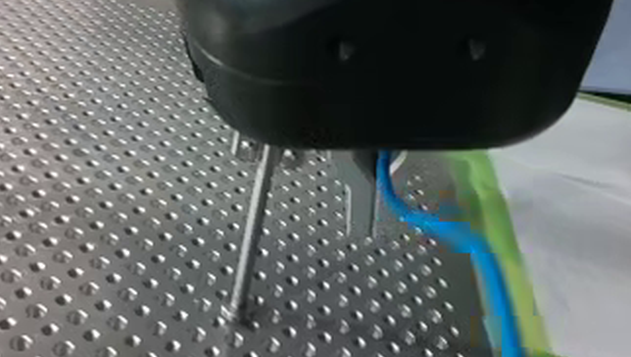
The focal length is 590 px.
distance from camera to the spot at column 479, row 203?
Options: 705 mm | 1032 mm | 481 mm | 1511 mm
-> 481 mm
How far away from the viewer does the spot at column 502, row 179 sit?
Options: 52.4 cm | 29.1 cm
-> 52.4 cm
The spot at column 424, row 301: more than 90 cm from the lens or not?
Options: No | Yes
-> No
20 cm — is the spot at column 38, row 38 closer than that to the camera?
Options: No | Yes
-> No
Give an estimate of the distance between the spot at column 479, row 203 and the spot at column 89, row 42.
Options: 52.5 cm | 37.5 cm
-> 37.5 cm
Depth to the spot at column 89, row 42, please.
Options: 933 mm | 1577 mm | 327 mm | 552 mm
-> 552 mm
